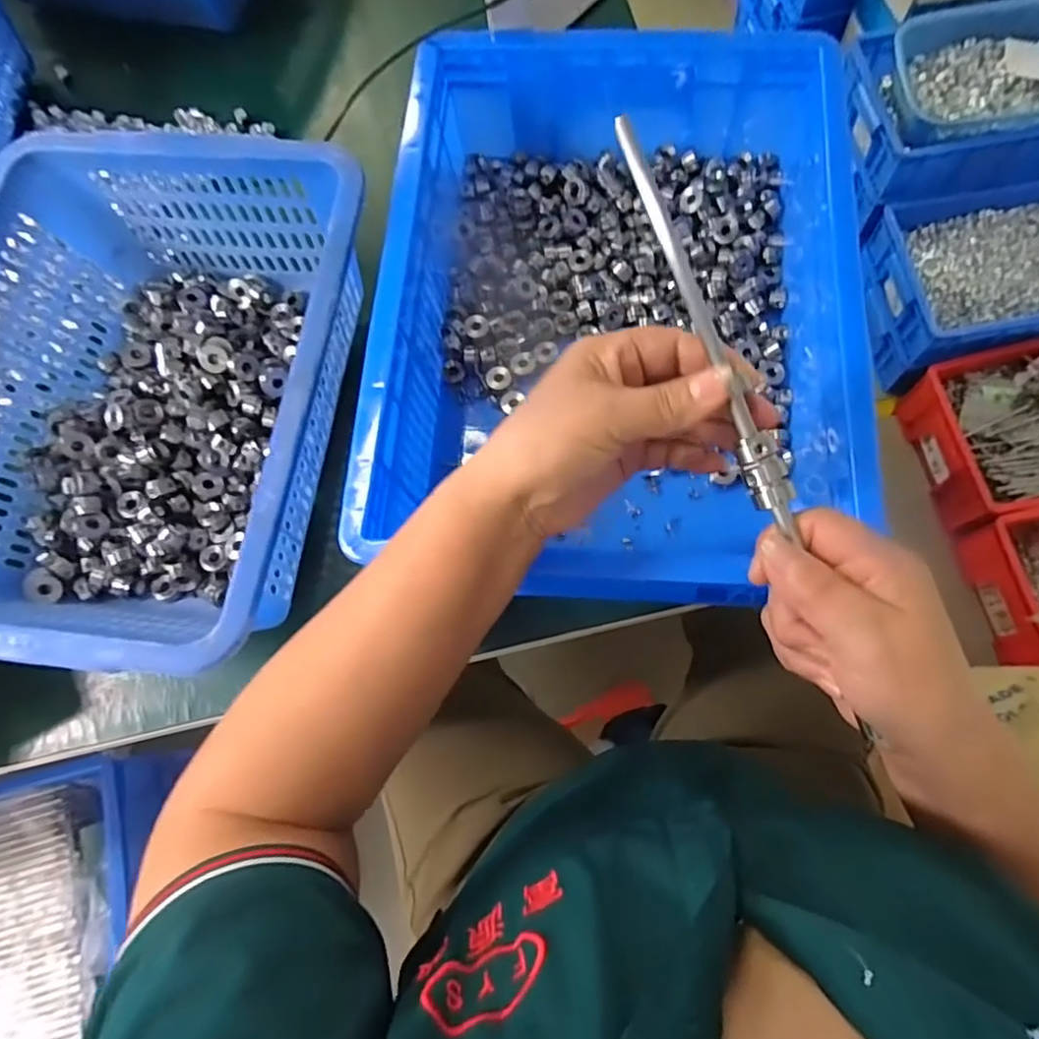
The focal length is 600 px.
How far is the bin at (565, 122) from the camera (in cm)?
43.6
